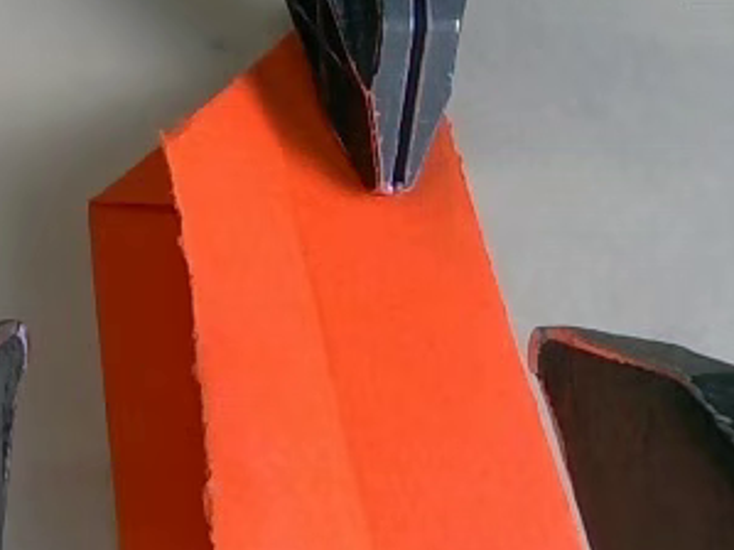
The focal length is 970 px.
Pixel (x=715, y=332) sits 20.4 cm from the camera.
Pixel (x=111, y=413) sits 13.9 cm from the camera.
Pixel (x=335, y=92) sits 16.3 cm from the camera.
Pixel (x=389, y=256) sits 15.6 cm from the camera.
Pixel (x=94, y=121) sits 16.3 cm from the camera.
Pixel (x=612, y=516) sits 9.3 cm from the camera.
